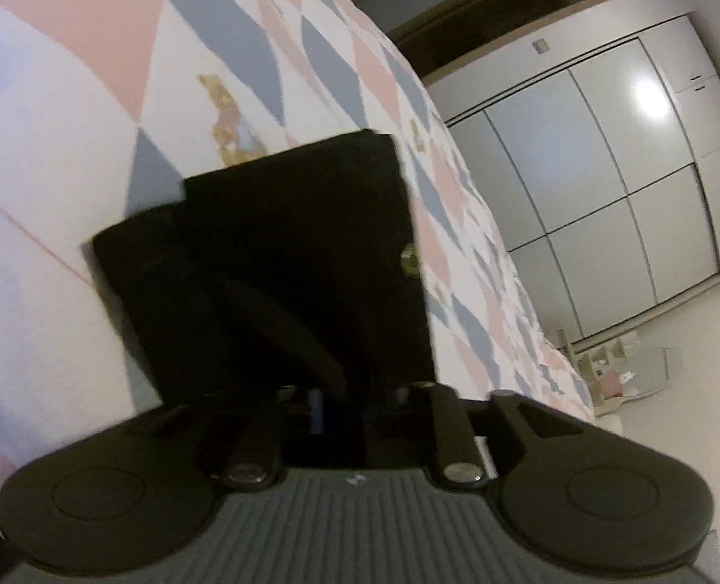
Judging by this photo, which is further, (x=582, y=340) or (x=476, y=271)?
(x=582, y=340)

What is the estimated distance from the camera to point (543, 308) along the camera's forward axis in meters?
2.234

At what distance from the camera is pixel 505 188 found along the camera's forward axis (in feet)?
6.593

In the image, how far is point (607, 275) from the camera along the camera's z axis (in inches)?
79.40

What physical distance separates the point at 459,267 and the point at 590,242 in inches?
76.28

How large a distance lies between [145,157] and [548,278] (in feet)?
7.887

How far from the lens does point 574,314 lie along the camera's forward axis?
7.182 feet

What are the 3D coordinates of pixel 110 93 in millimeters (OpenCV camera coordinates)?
(-110, -86, 117)

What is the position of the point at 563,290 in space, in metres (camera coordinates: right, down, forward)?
(1.326, -0.004, 2.148)

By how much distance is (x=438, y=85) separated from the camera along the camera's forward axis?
73.08 inches

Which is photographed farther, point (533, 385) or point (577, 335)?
point (577, 335)

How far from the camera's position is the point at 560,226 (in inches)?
78.67

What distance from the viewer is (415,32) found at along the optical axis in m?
2.655

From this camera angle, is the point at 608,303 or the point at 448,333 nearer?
the point at 448,333

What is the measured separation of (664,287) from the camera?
1.915m

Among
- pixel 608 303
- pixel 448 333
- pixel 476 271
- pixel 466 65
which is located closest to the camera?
pixel 448 333

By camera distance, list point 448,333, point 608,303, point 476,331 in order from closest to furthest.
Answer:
point 448,333, point 476,331, point 608,303

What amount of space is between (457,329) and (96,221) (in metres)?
0.393

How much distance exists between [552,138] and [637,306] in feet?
4.285

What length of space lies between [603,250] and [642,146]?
72.8 centimetres

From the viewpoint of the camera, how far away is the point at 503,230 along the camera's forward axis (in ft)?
6.939

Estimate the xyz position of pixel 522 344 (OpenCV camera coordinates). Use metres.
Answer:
(0.351, 0.116, 0.737)

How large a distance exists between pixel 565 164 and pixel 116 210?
2289mm
